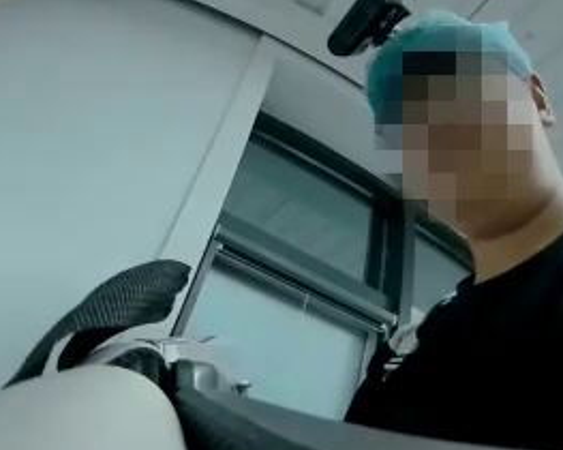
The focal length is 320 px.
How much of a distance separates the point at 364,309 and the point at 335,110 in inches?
35.49

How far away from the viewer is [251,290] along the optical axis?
118.7 centimetres

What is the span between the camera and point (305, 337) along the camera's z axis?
1231 mm

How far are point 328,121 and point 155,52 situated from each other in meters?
0.893

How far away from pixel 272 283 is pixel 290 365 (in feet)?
1.001

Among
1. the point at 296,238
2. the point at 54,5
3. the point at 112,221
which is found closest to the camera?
the point at 112,221

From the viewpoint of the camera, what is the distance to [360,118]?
5.176ft

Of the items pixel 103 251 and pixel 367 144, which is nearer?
pixel 103 251

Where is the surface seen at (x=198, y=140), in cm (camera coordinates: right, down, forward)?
(-24.3, -26.2, 95.1)

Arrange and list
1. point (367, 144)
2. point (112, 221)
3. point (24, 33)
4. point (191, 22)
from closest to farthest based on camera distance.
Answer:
point (112, 221) < point (24, 33) < point (191, 22) < point (367, 144)

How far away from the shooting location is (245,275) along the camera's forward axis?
47.02 inches

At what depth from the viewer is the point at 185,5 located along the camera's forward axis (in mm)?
1266

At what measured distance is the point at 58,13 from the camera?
909 millimetres

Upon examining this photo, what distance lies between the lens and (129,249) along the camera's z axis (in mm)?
703

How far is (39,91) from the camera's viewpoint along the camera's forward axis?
0.739 meters

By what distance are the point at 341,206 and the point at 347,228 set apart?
12.0 centimetres

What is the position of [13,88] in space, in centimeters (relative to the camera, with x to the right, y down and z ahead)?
(-75.9, -43.1, 69.7)

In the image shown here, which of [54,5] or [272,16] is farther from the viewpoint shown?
[272,16]

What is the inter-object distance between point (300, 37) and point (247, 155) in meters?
0.591

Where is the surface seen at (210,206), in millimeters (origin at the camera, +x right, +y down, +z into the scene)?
(-186, -50, 860)

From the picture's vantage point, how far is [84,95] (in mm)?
813

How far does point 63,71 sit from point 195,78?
0.460 metres
